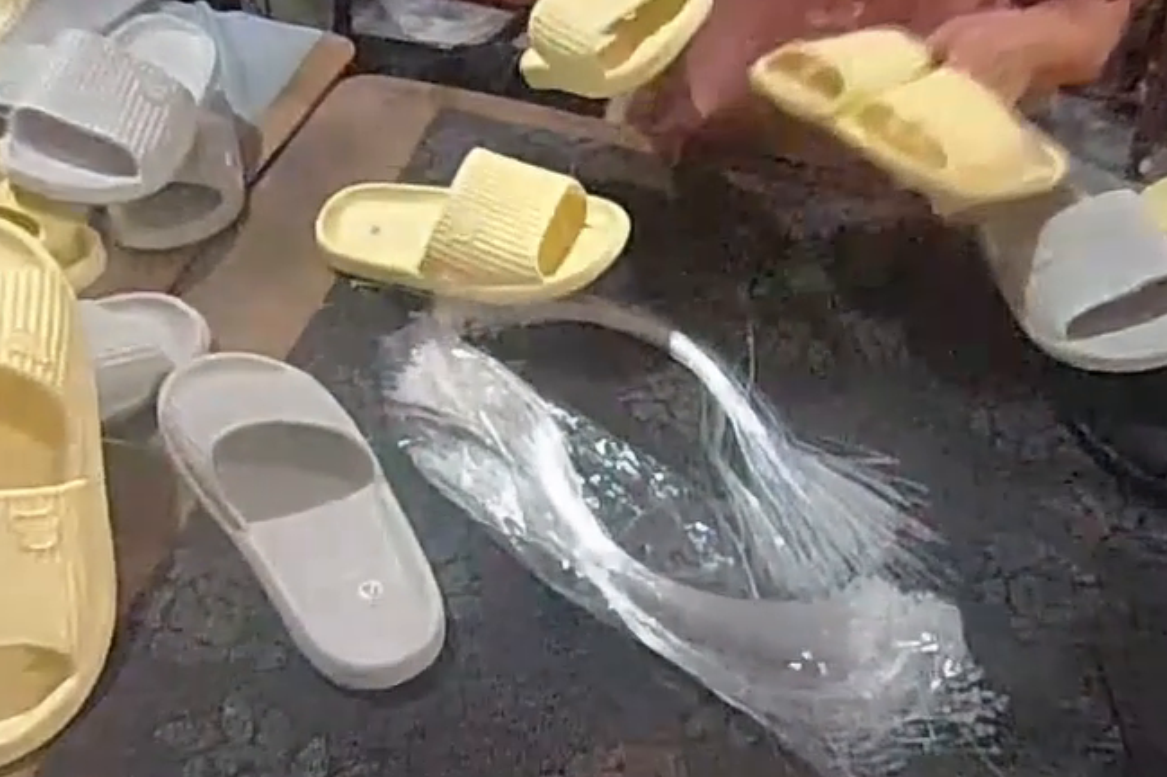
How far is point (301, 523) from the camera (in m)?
0.61
